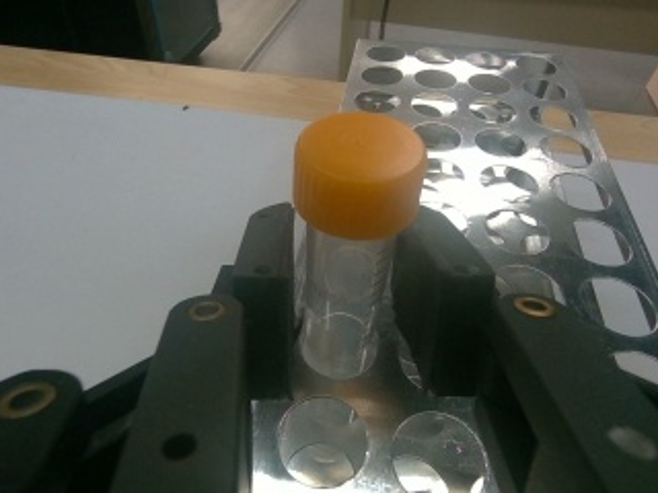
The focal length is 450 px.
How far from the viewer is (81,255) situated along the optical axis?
21.7 cm

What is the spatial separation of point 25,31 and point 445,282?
149.0 cm

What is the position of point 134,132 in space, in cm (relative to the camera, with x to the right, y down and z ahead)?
(-12.9, -7.6, 29.0)

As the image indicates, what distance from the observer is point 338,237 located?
0.064 metres

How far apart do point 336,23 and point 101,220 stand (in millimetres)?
2224

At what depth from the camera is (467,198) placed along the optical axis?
0.477 ft

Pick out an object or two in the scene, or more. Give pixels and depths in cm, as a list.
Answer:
- perforated metal tube rack [535, 175]: 15.4 cm

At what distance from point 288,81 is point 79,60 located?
0.652 feet

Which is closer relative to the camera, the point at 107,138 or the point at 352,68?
the point at 352,68

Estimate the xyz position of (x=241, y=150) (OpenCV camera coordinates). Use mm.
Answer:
(-55, -60, 280)

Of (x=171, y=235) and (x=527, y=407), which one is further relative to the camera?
(x=171, y=235)

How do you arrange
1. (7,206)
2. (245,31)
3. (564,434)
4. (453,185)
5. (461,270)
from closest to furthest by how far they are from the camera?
(564,434) → (461,270) → (453,185) → (7,206) → (245,31)

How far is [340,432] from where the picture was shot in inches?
3.59

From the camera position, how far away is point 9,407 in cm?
5.4

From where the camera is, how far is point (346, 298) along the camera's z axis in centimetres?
7.6

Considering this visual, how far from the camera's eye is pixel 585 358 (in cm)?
6.2

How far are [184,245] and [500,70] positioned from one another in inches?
6.82

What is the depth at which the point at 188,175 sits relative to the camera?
26.3 centimetres
